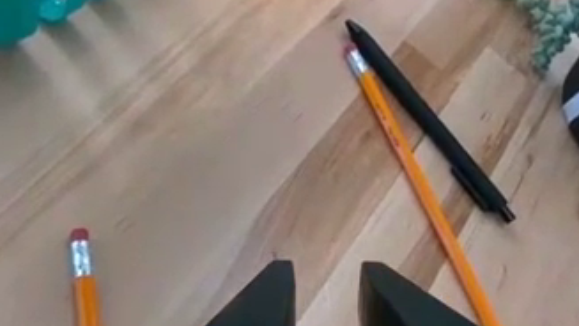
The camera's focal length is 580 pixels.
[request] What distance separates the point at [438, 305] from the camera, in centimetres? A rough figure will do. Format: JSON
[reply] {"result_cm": 8}
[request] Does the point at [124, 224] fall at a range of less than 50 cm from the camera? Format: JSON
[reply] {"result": true}
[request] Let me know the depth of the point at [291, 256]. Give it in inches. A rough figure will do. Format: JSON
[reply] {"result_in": 10}
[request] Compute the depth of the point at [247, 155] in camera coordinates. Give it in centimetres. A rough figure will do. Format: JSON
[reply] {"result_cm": 28}
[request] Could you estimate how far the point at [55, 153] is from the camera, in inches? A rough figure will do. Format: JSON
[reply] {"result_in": 10}
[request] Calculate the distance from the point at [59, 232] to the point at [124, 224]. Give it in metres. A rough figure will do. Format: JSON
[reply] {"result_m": 0.03}
